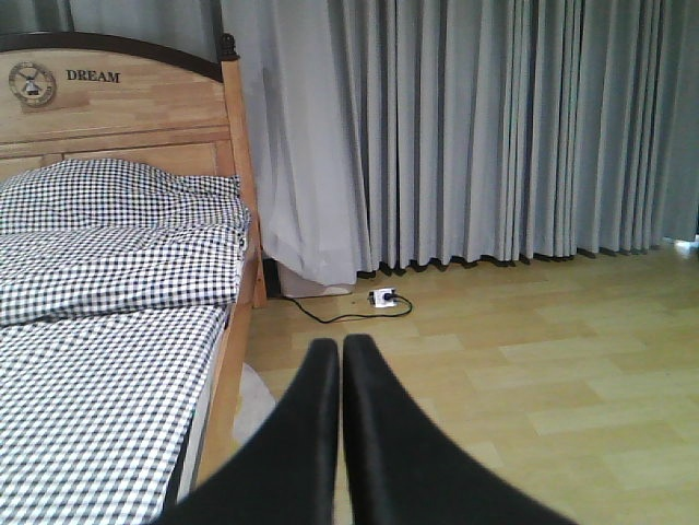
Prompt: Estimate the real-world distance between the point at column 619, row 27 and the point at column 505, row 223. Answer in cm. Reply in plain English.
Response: In the real scene, the point at column 619, row 27 and the point at column 505, row 223 are separated by 97.2 cm, point to point.

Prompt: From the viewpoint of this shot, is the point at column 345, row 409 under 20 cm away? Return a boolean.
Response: True

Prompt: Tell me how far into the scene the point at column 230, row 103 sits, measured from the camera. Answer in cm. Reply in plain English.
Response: The distance between the lens and the point at column 230, row 103 is 210.8 cm.

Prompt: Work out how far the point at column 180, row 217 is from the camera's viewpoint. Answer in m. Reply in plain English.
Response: The distance from the camera to the point at column 180, row 217 is 1.910 m.

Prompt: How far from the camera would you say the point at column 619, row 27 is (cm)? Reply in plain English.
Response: The distance between the lens and the point at column 619, row 27 is 238.9 cm.

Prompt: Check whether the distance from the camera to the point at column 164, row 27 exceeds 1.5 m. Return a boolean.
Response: True

